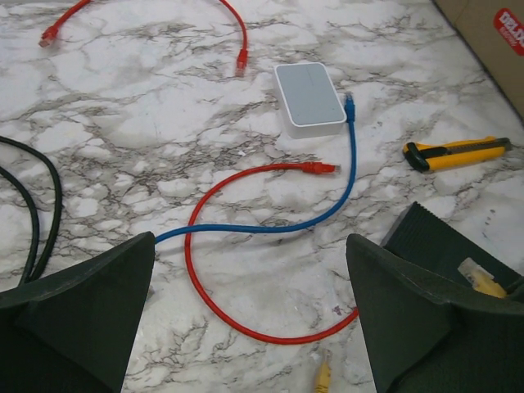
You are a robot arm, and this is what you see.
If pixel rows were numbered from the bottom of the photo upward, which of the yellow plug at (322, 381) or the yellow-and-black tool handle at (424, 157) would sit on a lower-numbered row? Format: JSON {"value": "the yellow plug"}
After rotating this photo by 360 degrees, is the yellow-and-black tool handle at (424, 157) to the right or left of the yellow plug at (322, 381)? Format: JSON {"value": "right"}
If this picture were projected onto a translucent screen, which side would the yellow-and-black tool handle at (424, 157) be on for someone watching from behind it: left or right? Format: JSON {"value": "left"}
